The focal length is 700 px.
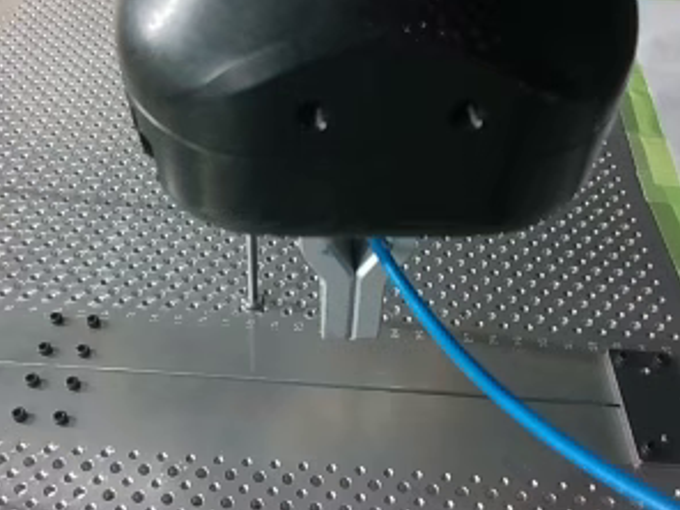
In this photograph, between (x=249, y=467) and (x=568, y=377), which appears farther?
(x=568, y=377)

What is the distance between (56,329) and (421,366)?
29.6 cm

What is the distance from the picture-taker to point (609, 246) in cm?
66.5

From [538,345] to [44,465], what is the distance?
390 millimetres

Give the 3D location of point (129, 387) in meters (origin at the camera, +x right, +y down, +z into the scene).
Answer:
(-0.160, 0.101, 0.521)

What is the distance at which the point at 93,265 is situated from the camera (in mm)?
604

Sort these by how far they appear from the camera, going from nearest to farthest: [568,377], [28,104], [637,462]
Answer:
1. [637,462]
2. [568,377]
3. [28,104]

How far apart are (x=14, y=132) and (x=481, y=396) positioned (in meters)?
0.54

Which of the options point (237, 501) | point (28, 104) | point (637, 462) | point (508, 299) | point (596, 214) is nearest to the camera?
point (237, 501)

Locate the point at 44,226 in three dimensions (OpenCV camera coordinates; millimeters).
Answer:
(-273, -27, 633)

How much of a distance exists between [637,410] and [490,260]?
0.17 m

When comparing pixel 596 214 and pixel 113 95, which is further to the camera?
pixel 113 95

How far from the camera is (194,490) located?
469 mm

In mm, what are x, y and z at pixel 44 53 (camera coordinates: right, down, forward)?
(-353, -240, 828)

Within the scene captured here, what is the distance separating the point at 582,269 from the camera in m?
0.64

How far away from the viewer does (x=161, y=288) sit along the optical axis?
0.59m

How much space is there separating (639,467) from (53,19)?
82.4 centimetres

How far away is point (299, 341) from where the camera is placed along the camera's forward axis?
1.850ft

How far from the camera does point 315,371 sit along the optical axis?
54.5 centimetres

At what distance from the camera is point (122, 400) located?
0.51 metres

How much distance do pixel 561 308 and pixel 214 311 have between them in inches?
11.61

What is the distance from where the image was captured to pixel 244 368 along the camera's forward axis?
0.54 meters

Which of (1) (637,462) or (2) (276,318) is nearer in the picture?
(1) (637,462)
